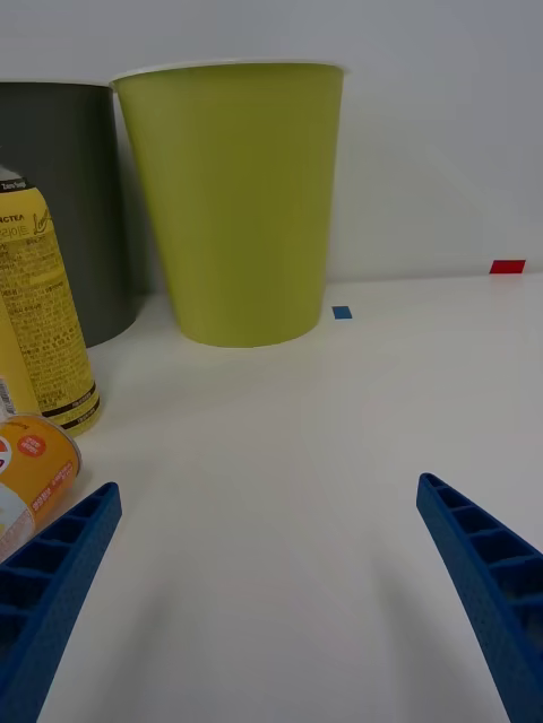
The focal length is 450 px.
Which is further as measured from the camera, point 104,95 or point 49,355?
point 104,95

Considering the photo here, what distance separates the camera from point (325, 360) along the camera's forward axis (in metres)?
0.399

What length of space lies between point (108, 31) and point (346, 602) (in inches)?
21.53

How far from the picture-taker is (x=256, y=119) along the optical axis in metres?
0.325

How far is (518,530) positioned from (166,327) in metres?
0.376

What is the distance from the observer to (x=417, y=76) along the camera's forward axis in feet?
1.571

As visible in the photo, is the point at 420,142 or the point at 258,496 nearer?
the point at 258,496

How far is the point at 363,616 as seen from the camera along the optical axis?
0.190 m

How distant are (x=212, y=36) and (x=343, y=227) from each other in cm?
24.8

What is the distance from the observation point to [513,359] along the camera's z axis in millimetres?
385

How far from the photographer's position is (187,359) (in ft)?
1.359

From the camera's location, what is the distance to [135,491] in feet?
0.863

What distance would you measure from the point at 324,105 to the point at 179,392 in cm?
25.6

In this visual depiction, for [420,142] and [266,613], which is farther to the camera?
[420,142]

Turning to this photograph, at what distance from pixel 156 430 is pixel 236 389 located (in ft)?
0.249

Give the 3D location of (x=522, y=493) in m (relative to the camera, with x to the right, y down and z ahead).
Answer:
(0.142, 0.074, 0.248)

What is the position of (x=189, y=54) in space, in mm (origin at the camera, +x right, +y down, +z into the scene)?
(-84, -322, 458)

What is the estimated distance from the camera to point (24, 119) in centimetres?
32.7

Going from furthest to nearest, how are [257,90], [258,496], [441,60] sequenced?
[441,60]
[257,90]
[258,496]

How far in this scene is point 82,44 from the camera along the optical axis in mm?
450

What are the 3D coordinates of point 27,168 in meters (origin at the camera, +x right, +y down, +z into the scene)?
(-0.189, -0.152, 0.344)

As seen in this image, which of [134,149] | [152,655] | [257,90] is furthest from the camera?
[134,149]

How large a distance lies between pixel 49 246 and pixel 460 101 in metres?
0.472
